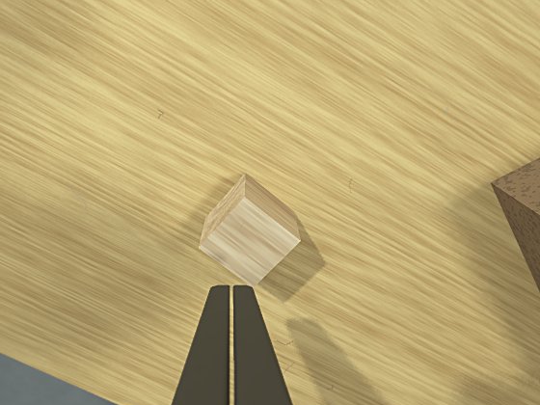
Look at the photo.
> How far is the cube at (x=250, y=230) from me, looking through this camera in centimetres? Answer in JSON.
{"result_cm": 17.4}
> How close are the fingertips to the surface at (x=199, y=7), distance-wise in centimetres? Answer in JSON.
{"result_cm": 11.1}
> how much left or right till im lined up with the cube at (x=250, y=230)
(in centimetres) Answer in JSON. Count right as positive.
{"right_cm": 0.8}
